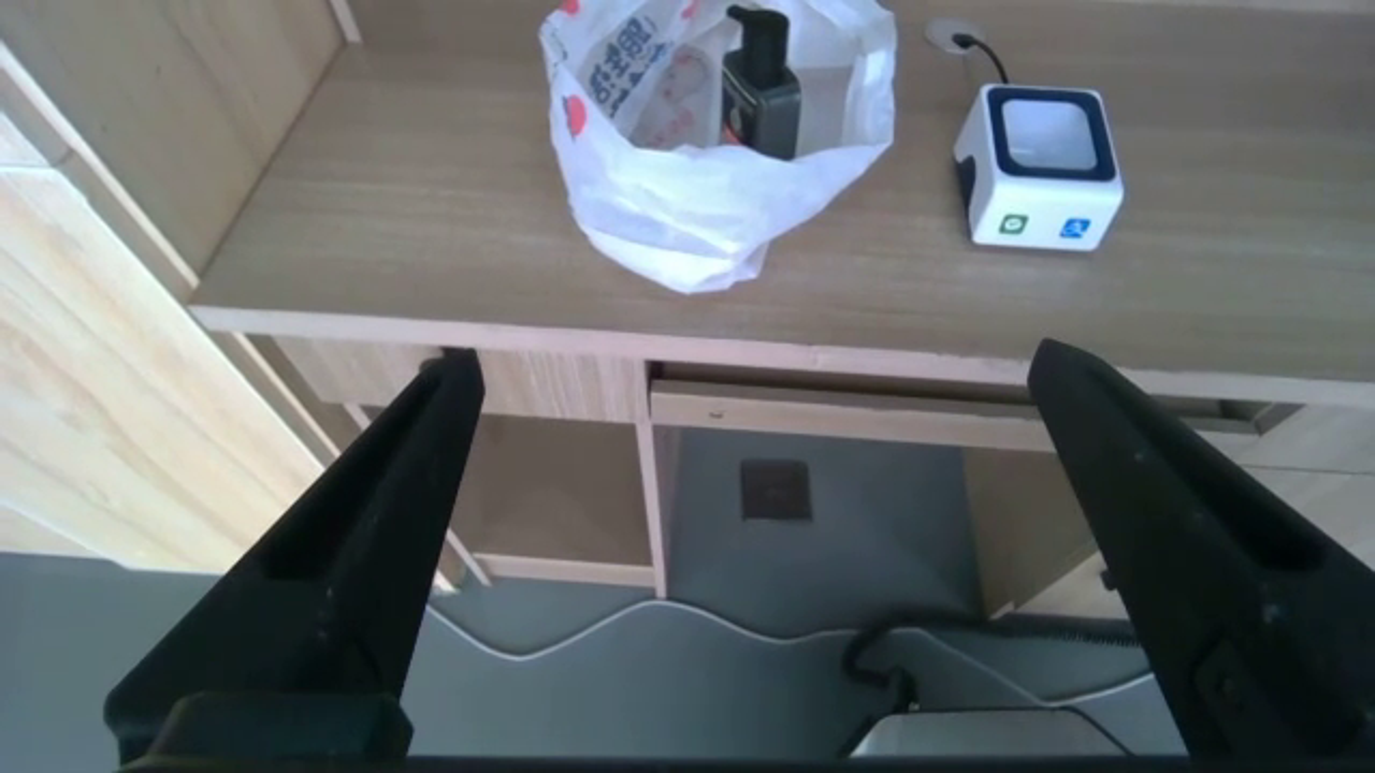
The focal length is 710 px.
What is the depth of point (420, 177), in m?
0.561
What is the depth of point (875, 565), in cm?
113.3
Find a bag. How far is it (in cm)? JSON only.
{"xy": [688, 174], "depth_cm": 44.4}
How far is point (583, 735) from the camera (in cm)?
98.7
